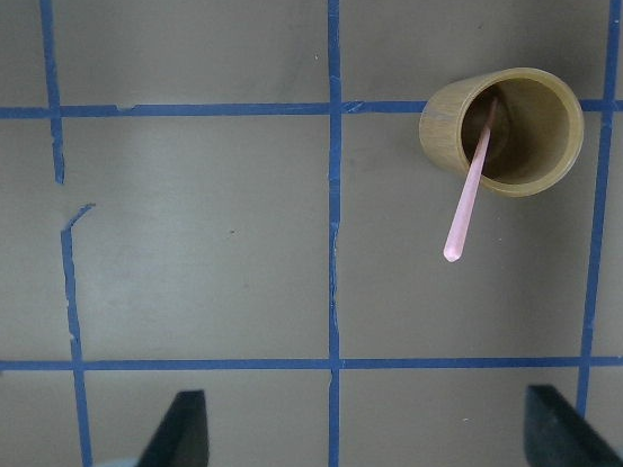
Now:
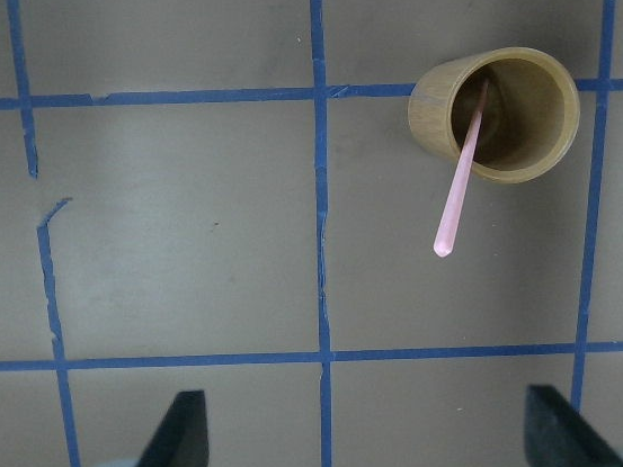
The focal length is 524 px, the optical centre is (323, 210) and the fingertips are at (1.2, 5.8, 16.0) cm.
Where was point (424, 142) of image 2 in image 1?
[434, 156]
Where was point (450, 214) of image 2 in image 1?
[459, 222]
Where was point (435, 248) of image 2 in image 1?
[445, 253]
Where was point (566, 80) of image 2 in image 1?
[571, 100]
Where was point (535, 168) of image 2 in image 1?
[541, 182]
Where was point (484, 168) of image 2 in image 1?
[492, 181]
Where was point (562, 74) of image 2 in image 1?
[568, 94]
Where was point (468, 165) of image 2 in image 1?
[477, 178]
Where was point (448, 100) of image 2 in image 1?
[459, 117]
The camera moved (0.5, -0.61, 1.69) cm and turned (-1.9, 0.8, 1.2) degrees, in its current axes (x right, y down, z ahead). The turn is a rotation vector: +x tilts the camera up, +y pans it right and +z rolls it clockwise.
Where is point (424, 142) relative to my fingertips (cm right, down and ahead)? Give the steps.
In image 1: (434, 156)
Lens distortion: small
With the camera's turn undone = (434, 156) rotated by (1.9, -0.8, -1.2) degrees = (425, 136)
Disparity in y = 136 - 142 = -6 px, too small to triangulate
Depth by eye ≈ 39.4 cm
Right of the camera = (x - centre x) · depth / focal length = (424 - 323) · 39.4 / 524 = 7.6 cm
Down from the camera = (y - centre y) · depth / focal length = (142 - 210) · 39.4 / 524 = -5.1 cm
Offset = (right, down, depth) - fingertips = (7.6, -5.1, 39.4) - (1.2, 5.8, 16.0) = (6.4, -10.9, 23.4) cm
Is that point where the fingertips would close? no
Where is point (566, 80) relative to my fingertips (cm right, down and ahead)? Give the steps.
In image 1: (571, 100)
Lens distortion: small
With the camera's turn undone = (571, 100) rotated by (1.9, -0.8, -1.2) degrees = (561, 77)
Disparity in x = 561 - 566 = -5 px, too small to triangulate
Depth by eye ≈ 31.4 cm
Right of the camera = (x - centre x) · depth / focal length = (566 - 323) · 31.4 / 524 = 14.6 cm
Down from the camera = (y - centre y) · depth / focal length = (80 - 210) · 31.4 / 524 = -7.8 cm
Offset = (right, down, depth) - fingertips = (14.6, -7.8, 31.4) - (1.2, 5.8, 16.0) = (13.4, -13.6, 15.4) cm
Is that point where the fingertips would close? no
